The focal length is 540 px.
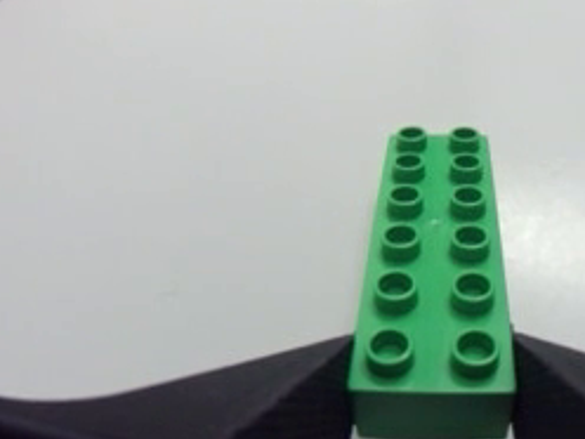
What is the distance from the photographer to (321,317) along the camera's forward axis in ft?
0.511

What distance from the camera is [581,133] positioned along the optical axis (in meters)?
0.173

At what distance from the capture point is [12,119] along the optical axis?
0.917 ft

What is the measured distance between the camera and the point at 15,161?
0.250 meters

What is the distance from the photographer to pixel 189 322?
6.54 inches

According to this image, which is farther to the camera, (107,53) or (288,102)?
(107,53)

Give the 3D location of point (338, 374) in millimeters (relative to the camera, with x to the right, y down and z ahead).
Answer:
(8, 28, 96)

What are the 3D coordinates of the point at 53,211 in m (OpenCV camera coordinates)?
(-0.106, -0.003, 0.218)

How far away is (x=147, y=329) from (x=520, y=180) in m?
0.133

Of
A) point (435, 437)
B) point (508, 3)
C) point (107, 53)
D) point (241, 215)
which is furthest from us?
point (107, 53)

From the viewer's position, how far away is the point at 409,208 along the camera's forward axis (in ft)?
0.443

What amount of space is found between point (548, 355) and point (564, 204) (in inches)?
3.72

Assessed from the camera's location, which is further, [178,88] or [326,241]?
[178,88]

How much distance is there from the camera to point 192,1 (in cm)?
30.9

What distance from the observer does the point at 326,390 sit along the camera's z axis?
0.087 metres

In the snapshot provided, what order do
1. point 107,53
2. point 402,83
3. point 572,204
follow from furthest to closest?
point 107,53 → point 402,83 → point 572,204

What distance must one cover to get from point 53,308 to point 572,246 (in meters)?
0.181

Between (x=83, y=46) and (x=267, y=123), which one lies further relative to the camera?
(x=83, y=46)

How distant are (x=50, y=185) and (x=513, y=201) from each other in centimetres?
19.6

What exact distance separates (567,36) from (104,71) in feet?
0.788

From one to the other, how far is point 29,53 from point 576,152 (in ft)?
1.130

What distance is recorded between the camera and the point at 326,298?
0.522 ft

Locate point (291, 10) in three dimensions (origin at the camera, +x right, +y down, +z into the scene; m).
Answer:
(-0.004, -0.110, 0.271)
